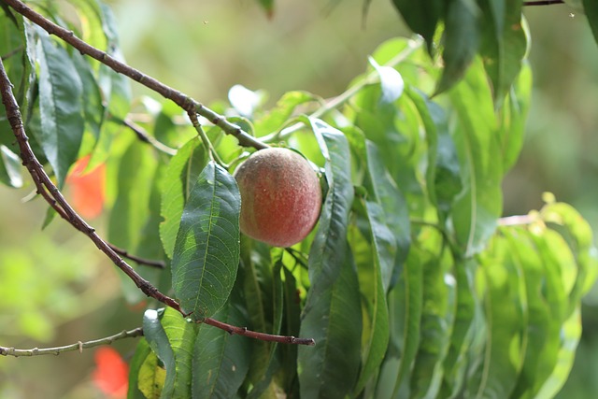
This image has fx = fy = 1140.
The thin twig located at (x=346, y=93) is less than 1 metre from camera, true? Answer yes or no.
yes

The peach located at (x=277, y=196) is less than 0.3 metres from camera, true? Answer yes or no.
no

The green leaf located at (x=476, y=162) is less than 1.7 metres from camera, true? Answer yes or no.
yes

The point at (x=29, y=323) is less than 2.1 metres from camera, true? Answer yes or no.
yes

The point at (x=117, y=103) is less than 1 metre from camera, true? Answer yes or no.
yes

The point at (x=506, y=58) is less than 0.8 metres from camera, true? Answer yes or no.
yes

